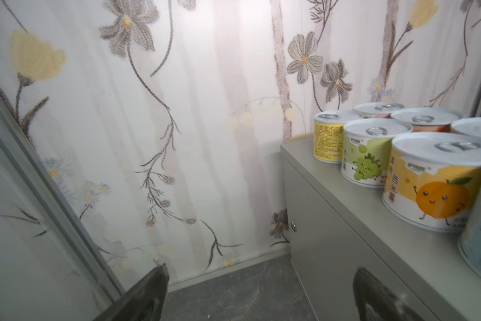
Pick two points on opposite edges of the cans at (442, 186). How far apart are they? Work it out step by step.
Physical size: about 9.3 cm
Endpoints: (435, 230), (451, 133)
Size in the image = sqrt((451 - 435)^2 + (230 - 133)^2) = 98 px
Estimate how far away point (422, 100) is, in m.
0.572
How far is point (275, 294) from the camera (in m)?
0.485
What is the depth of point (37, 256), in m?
0.367
